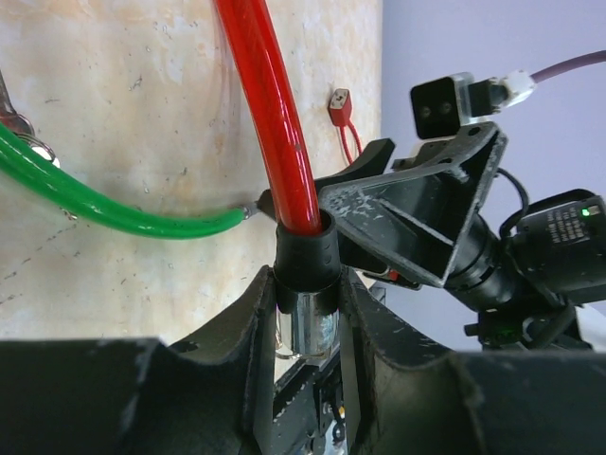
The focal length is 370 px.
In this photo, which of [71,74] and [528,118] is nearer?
[71,74]

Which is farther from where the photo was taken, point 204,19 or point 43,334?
point 204,19

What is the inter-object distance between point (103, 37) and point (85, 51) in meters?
0.013

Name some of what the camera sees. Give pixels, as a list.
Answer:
- red cable lock [284,123]

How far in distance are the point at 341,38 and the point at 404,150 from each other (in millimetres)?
317

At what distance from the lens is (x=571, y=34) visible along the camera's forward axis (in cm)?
62.7

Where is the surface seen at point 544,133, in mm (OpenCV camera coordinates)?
(422, -169, 652)

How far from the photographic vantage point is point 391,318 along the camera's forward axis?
94mm

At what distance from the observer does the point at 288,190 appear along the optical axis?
10.8cm

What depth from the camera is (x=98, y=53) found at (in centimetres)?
16.3

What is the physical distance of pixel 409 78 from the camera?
2.393ft

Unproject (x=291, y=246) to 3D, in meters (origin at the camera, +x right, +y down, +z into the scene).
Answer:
(-0.005, 0.006, 0.118)

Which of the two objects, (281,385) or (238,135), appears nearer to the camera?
(238,135)

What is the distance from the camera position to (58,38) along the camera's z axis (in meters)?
0.147

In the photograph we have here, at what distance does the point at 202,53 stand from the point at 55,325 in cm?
17.2

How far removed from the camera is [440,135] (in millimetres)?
274

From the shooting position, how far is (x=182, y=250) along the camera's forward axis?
21.9 centimetres

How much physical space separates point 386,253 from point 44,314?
14.9cm
